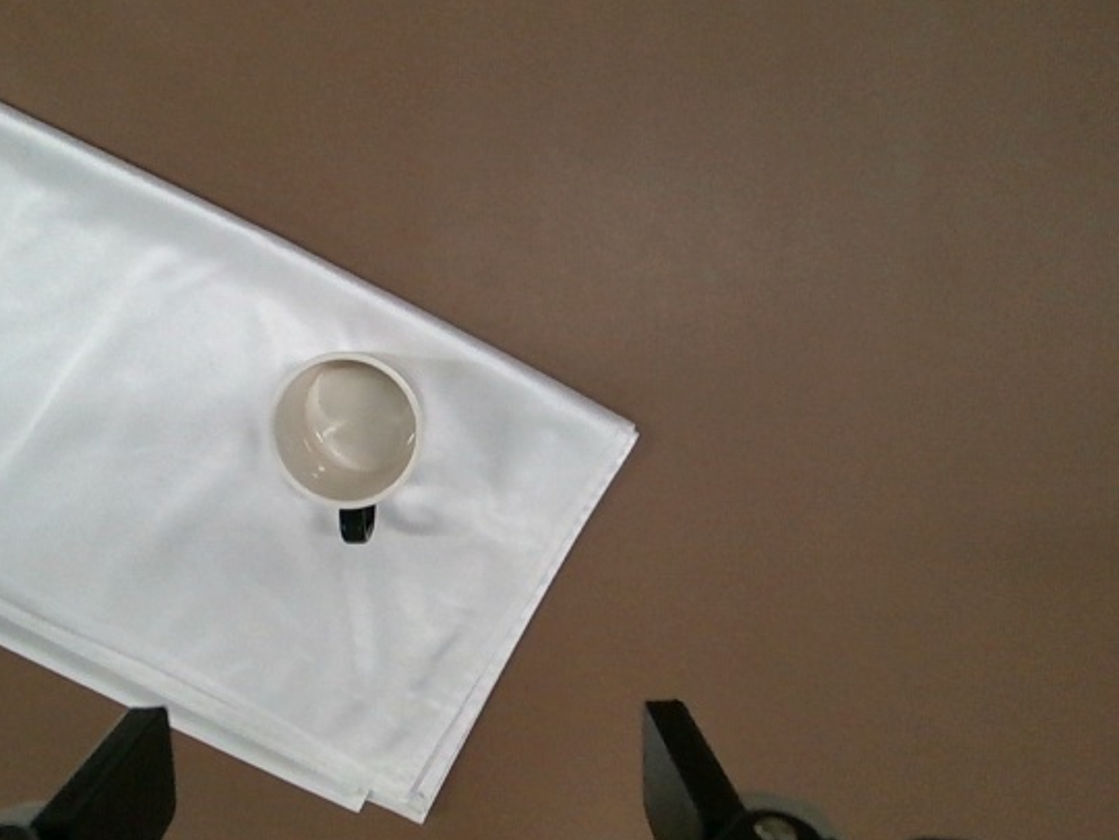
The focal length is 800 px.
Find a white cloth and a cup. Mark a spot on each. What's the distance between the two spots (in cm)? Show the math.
White cloth: pixel (46, 342), depth: about 56.8 cm
Cup: pixel (344, 414), depth: about 56.8 cm
Gap across the image: about 21.9 cm
Depth gap = 56.8 - 56.8 = 0.0 cm
Total distance = sqrt(gap across the image^2 + depth gap^2) = sqrt(21.9^2 + 0.0^2) = 21.9 cm
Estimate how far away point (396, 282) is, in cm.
55.5
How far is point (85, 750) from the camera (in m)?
0.608
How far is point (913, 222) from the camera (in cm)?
53.7
